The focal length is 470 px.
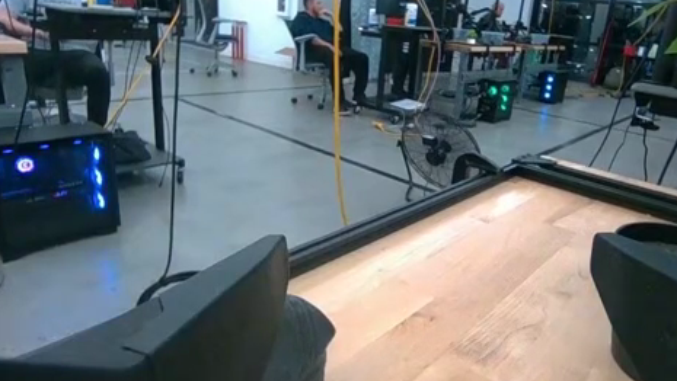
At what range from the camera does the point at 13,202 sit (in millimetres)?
1976

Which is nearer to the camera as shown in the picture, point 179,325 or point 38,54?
point 179,325

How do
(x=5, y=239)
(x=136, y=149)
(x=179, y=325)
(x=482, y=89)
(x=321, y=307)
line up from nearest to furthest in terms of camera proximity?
(x=179, y=325) < (x=321, y=307) < (x=5, y=239) < (x=136, y=149) < (x=482, y=89)

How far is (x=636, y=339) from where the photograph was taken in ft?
0.28

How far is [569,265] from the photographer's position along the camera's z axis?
48.7cm

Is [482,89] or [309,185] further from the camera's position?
[482,89]

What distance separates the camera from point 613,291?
0.303 ft

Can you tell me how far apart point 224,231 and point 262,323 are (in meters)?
2.24

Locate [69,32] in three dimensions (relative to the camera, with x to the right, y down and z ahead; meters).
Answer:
(-1.171, -0.695, 2.156)

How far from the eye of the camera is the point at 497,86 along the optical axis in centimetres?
439.6

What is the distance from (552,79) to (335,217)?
11.810 ft

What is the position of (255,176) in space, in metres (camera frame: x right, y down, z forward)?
(-0.492, -0.088, 2.928)

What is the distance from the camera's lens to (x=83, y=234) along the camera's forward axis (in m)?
2.18

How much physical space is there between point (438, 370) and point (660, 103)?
3.577 ft

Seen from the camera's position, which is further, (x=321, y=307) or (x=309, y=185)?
(x=309, y=185)

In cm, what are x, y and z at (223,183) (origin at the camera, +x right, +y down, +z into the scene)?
(-65.2, -4.2, 280.5)

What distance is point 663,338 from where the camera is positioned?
0.254 ft

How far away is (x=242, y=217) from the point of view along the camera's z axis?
7.890ft

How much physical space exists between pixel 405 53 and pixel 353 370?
4269 mm

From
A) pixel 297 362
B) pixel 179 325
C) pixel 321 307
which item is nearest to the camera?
pixel 179 325

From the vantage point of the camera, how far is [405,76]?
4391 millimetres

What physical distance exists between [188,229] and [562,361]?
212.4cm

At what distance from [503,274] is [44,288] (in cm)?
185.6
